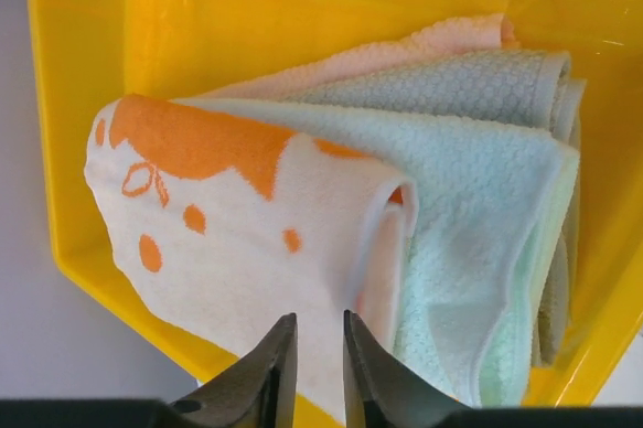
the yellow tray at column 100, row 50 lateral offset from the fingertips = Left: 15.6 cm
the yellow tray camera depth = 30.4 cm
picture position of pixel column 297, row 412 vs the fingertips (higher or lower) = Lower
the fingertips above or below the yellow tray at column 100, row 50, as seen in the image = Below
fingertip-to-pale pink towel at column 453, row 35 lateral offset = Right: 5.6 cm
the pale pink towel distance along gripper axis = 10.6 cm
